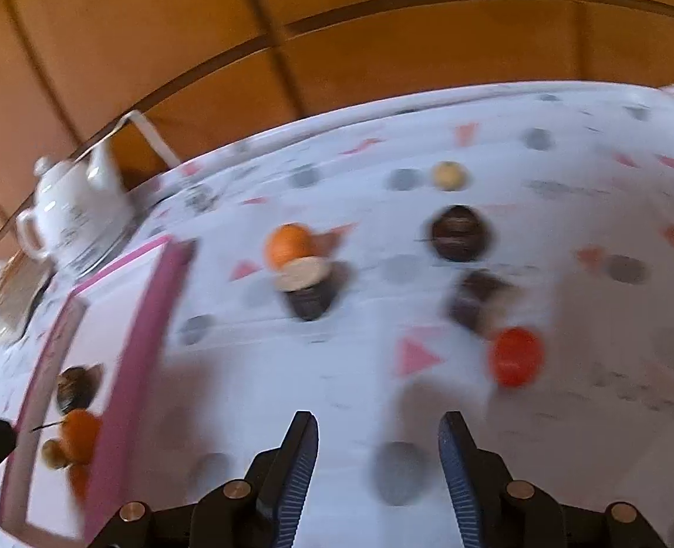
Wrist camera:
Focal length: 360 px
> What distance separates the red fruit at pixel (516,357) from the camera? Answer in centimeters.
about 14.7 centimeters
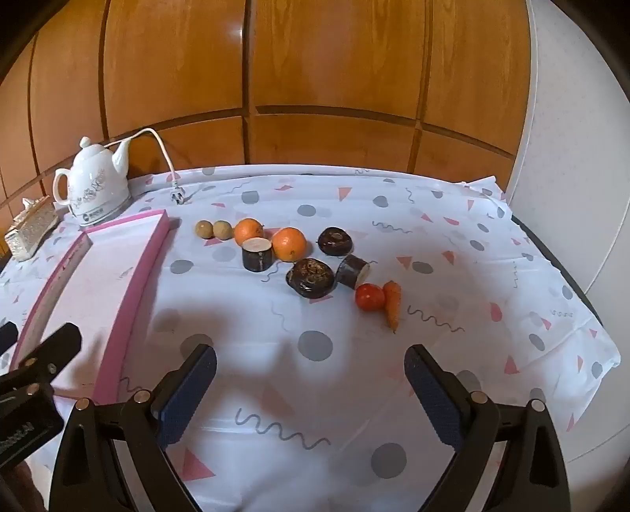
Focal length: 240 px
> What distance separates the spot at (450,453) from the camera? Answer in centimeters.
about 12.4 centimeters
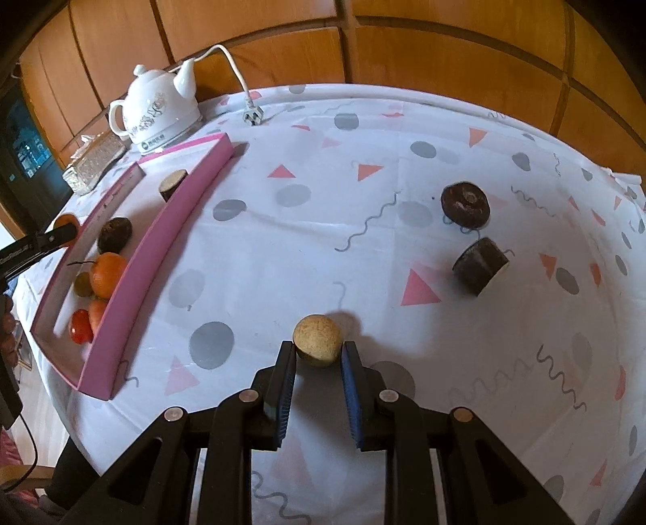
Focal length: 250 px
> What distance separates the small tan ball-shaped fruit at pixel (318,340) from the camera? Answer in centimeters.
about 11.4 centimeters
